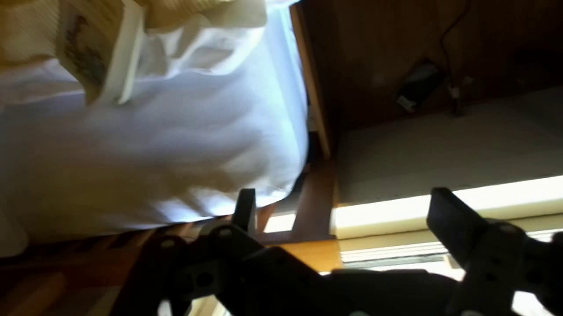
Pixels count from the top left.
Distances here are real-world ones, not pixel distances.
### How far does pixel x=331, y=212 sit from pixel x=508, y=74?
1.006 m

### camera to pixel x=373, y=48 distance pls
1.233 m

### Let me know the depth of pixel x=106, y=192.
0.710 m

